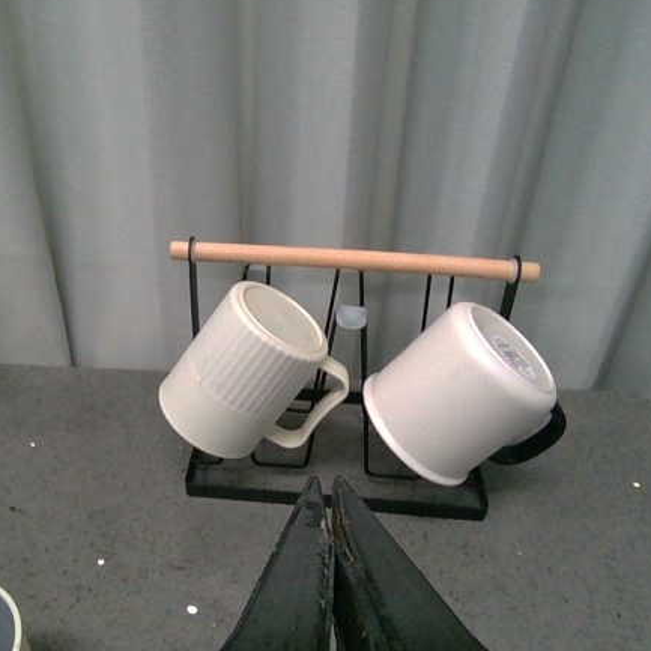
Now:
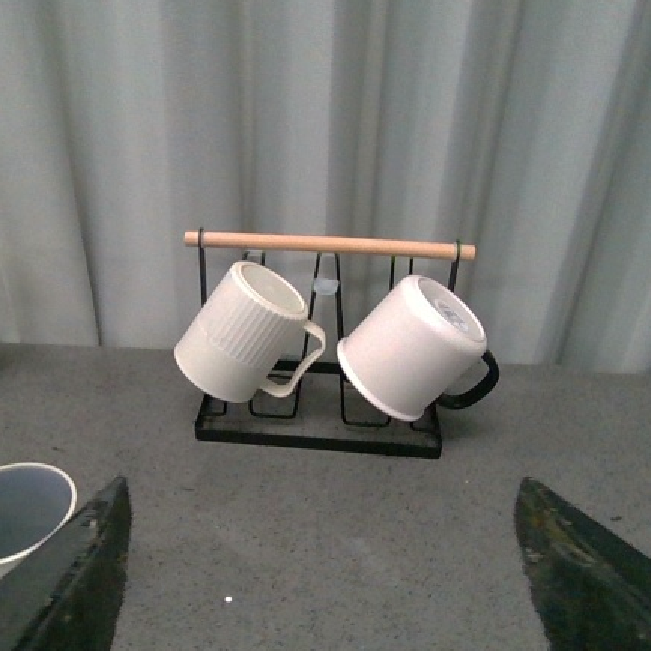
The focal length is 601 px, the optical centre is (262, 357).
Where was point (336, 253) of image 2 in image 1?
[360, 269]
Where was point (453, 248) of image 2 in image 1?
[512, 267]
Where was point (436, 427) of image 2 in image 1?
[479, 480]
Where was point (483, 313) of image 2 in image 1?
[523, 329]
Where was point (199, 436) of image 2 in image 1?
[190, 492]
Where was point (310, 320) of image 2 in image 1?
[329, 357]
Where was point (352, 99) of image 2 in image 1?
[378, 73]
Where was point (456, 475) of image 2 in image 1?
[507, 545]
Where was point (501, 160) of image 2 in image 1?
[555, 149]
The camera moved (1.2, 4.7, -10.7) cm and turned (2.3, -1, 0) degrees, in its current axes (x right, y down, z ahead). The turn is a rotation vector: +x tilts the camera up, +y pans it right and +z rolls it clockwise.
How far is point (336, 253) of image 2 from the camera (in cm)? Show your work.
Match in image 1: (360, 269)
Lens distortion: small
Without the rotation = (360, 269) rotated by (-2.3, 1, 0) degrees = (370, 293)
Disparity in y = 293 − 253 = 40 px
Pixels from centre = 293 − 357 = -64 px
Depth = (focal length × move down − pixels from centre × move ahead) ÷ disparity = (601 × 4.7 − (-64) × (-10.7)) ÷ 40 = (2824.7 − 684.8) ÷ 40 = 2139.9 ÷ 40 = 53.5 cm
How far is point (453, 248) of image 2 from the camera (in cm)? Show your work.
Match in image 1: (512, 267)
Lens distortion: small
Without the rotation = (512, 267) rotated by (-2.3, 1, 0) degrees = (523, 291)
Disparity in x = 523 − 453 = 70 px
Pixels from centre = 523 − 262 = 261 px
Depth = (focal length × move right − pixels from centre × move ahead) ÷ disparity = (601 × 1.2 − 261 × (-10.7)) ÷ 70 = (721.2 − (-2792.7)) ÷ 70 = 3513.9 ÷ 70 = 50.2 cm
